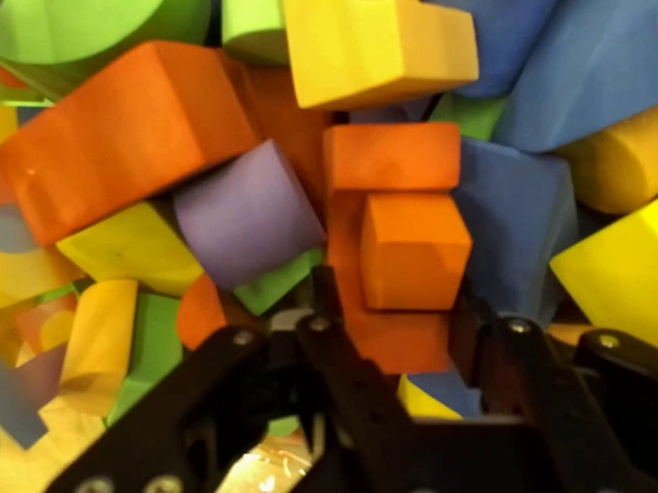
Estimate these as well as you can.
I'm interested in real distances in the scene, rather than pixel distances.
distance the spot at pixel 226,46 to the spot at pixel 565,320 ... 14 centimeters
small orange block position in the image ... 417,253
